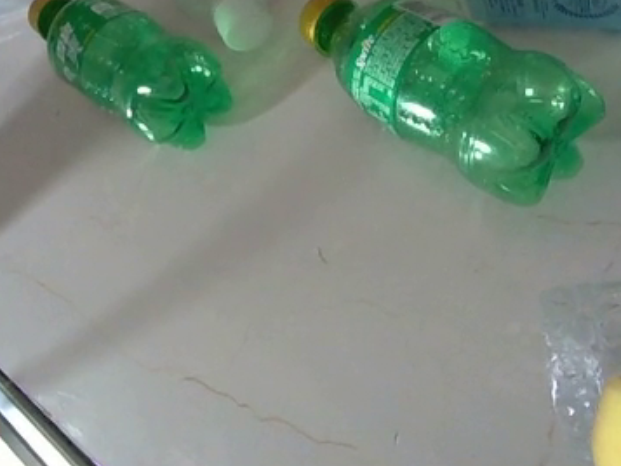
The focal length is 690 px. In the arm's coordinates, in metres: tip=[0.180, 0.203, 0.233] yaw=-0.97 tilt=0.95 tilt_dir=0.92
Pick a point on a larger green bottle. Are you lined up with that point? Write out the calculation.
Larger green bottle: pixel (461, 87)
Going straight down, the gripper lands at: (502, 450)
Offset right in the image: about 0.006 m (measured parallel to the ground, though from here the point appears left of the landing spot)
Offset up in the image: about 0.138 m
Image right, in the arm's axes = (cos(yaw), sin(yaw)) = (cos(-0.97), sin(-0.97)) = (0.565, -0.825)
Image up, in the arm's axes = (-sin(yaw), cos(yaw)) = (0.825, 0.565)
Move = offset right * image right + offset up * image up = 0.006 * (0.565, -0.825) + 0.138 * (0.825, 0.565) = (0.117, 0.073) m
New position = tip + move = (0.180, 0.203) + (0.117, 0.073) = (0.297, 0.276) m
Distance to move = sqrt(0.117^2 + 0.073^2) = 0.138 m
Lined up (within 0.02 m)? 0.138 >= 0.02, so no
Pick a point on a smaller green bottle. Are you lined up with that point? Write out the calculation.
Smaller green bottle: pixel (140, 68)
Going straight down, the gripper lands at: (502, 450)
Offset right in the image: about -0.160 m
Offset up in the image: about 0.188 m
Image right, in the arm's axes = (cos(yaw), sin(yaw)) = (cos(-0.97), sin(-0.97)) = (0.565, -0.825)
Image up, in the arm's axes = (-sin(yaw), cos(yaw)) = (0.825, 0.565)
Move = offset right * image right + offset up * image up = -0.160 * (0.565, -0.825) + 0.188 * (0.825, 0.565) = (0.065, 0.238) m
New position = tip + move = (0.180, 0.203) + (0.065, 0.238) = (0.245, 0.441) m
Distance to move = sqrt(0.065^2 + 0.238^2) = 0.247 m
Lined up (within 0.02 m)? 0.247 >= 0.02, so no
